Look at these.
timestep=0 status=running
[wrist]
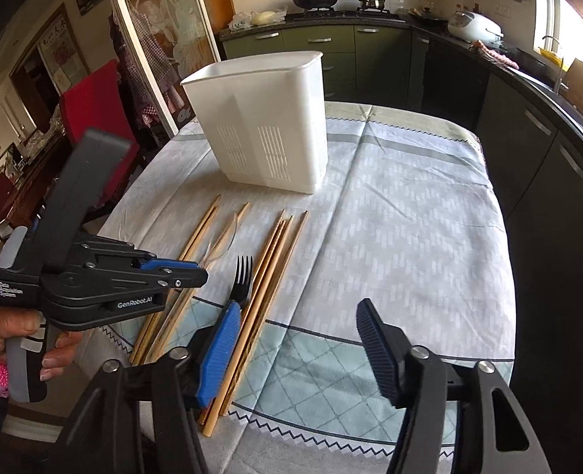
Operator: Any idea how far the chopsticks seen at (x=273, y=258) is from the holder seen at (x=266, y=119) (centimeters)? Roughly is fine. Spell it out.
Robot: fourteen centimetres
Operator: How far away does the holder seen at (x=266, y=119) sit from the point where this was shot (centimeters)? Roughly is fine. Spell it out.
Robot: twenty-one centimetres
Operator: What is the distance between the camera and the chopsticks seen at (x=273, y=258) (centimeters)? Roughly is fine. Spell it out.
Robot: twenty-four centimetres
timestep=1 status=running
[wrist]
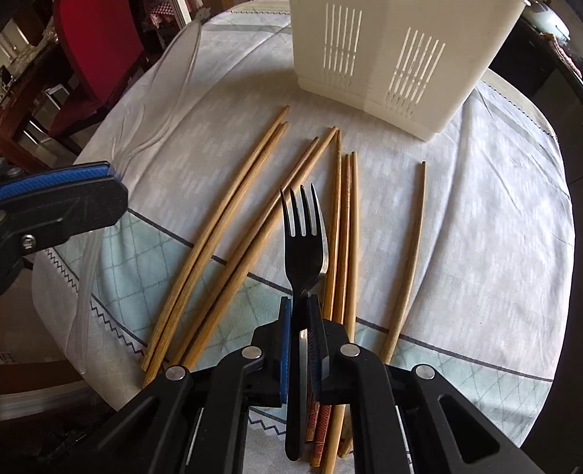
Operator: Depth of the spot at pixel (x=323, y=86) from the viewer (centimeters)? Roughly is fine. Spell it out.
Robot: seventeen centimetres
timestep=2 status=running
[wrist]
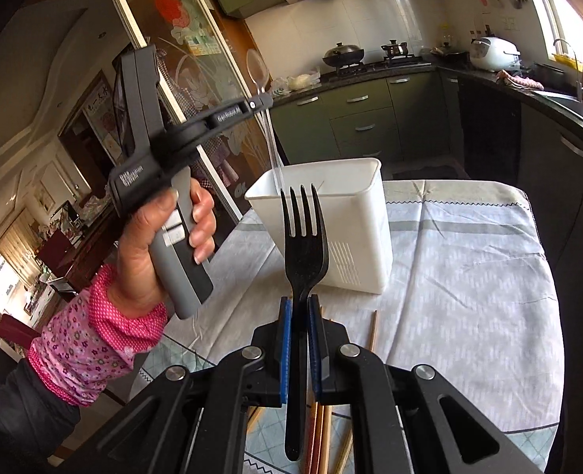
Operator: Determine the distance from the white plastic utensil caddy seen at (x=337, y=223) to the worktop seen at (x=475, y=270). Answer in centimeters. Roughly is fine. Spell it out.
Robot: twenty centimetres
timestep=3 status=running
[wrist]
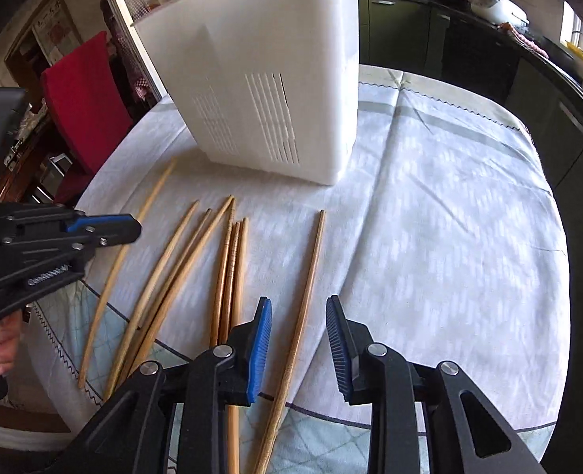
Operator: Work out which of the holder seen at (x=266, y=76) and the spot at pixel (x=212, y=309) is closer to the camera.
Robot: the holder seen at (x=266, y=76)
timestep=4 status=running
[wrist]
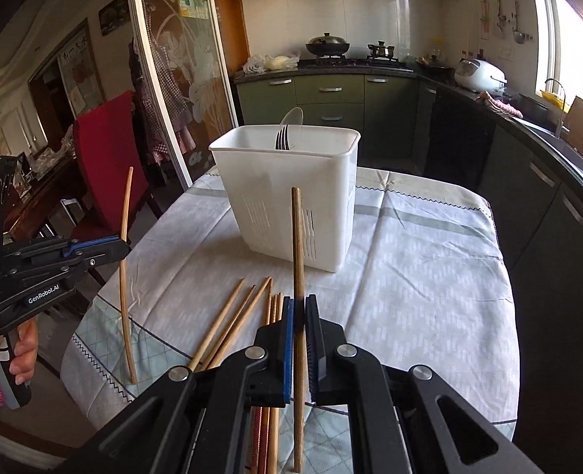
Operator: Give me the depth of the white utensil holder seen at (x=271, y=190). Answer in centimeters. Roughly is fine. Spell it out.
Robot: twenty-three centimetres
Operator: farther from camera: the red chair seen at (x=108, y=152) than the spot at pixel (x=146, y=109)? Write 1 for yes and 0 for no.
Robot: 0
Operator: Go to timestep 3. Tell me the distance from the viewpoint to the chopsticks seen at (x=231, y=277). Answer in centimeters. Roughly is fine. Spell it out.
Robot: sixteen centimetres
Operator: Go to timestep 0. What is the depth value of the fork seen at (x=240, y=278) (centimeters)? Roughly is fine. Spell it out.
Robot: twenty-four centimetres
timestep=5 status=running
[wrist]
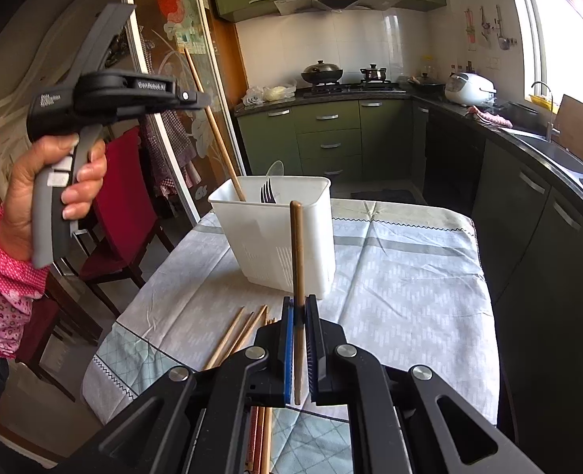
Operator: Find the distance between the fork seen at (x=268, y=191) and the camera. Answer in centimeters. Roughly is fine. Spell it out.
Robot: twenty-eight centimetres
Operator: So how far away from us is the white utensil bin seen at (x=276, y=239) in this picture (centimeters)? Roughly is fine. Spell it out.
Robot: twenty-eight centimetres
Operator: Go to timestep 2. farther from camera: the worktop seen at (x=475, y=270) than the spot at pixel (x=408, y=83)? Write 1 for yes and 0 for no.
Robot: 0
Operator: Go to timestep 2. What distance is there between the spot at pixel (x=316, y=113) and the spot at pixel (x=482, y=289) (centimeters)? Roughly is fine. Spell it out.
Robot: one hundred sixty-one centimetres
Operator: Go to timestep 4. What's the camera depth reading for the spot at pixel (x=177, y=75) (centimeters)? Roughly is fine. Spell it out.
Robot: eighty-two centimetres
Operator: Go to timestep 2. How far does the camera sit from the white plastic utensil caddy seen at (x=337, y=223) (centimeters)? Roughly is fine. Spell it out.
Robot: twenty-three centimetres
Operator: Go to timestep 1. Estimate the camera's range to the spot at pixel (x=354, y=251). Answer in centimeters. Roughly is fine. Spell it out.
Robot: fifteen centimetres
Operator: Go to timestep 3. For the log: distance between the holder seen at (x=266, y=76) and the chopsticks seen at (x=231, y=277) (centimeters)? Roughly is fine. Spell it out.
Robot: thirteen centimetres
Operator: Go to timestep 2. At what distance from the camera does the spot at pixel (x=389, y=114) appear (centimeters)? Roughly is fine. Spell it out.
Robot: one hundred forty-four centimetres
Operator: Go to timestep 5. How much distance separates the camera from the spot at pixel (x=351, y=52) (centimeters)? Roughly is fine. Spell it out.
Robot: one hundred sixty-one centimetres
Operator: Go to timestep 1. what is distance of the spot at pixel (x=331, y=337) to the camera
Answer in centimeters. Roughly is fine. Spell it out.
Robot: nine centimetres
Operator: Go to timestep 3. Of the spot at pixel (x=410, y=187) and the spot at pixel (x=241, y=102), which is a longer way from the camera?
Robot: the spot at pixel (x=410, y=187)
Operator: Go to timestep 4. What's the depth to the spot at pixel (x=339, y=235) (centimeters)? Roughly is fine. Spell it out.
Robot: twenty-four centimetres
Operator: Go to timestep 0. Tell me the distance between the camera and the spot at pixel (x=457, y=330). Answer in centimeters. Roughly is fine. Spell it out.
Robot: seventeen centimetres
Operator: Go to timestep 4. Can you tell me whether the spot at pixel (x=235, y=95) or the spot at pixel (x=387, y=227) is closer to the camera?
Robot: the spot at pixel (x=387, y=227)
